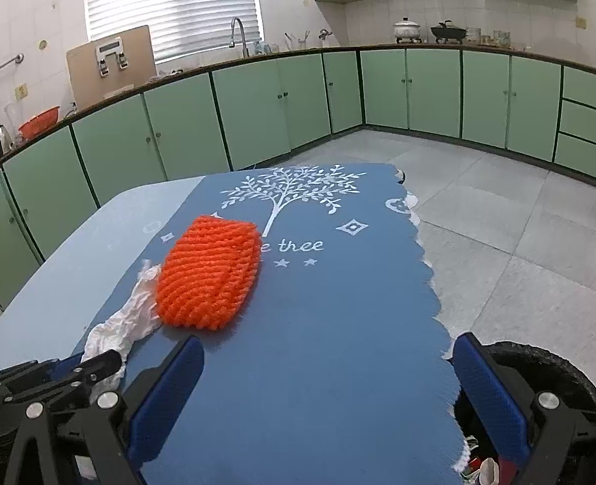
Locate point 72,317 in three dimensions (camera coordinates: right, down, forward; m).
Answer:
(-0.264, 0.081, 0.273)

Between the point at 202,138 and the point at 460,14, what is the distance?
224.5cm

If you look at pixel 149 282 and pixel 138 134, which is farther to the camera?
pixel 138 134

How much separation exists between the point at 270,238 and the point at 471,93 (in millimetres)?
2067

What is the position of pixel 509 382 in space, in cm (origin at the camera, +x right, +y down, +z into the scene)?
(6.1, 4.1, 6.6)

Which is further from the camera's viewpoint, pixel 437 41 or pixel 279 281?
pixel 437 41

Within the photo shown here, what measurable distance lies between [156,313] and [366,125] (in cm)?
264.1

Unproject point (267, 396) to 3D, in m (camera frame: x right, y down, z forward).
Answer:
(-0.021, 0.098, 0.178)

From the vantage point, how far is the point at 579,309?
2.121 ft

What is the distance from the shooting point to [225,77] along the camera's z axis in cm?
161.8

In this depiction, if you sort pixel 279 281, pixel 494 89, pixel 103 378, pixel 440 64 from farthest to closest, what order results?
1. pixel 440 64
2. pixel 494 89
3. pixel 279 281
4. pixel 103 378

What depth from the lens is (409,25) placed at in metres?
1.89

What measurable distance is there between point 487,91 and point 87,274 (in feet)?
7.29

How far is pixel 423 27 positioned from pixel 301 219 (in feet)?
8.97

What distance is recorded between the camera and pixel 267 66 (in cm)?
175.9

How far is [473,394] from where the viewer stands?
3.19 inches

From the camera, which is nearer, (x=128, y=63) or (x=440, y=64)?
(x=128, y=63)

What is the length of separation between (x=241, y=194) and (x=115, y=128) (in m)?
1.37

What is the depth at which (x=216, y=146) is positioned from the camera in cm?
177.0

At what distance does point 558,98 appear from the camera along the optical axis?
1178mm

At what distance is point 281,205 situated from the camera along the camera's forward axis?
39.0cm

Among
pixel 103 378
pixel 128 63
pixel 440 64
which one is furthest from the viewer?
pixel 440 64

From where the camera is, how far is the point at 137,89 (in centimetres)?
132.8
